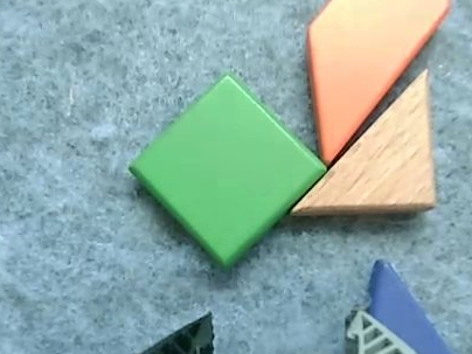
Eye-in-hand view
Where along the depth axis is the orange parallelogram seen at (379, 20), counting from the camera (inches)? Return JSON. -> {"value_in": 5.1}
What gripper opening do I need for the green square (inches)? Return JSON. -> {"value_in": 1.4}
